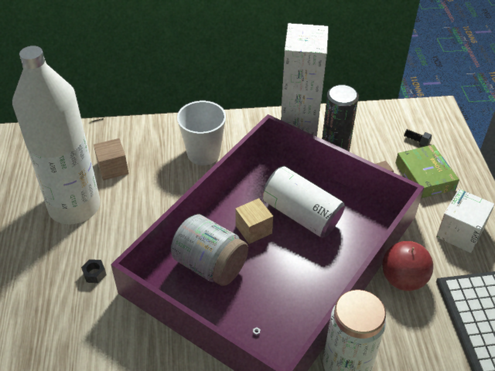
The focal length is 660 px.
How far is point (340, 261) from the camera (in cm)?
103.6
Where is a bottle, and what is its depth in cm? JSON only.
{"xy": [55, 140], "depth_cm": 95.1}
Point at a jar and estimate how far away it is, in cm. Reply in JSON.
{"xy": [209, 250], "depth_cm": 95.7}
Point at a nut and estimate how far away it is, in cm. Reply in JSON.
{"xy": [93, 266], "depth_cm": 102.1}
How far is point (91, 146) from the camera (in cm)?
121.3
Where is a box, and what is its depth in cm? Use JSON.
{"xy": [465, 220], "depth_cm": 102.0}
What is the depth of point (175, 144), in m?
1.218
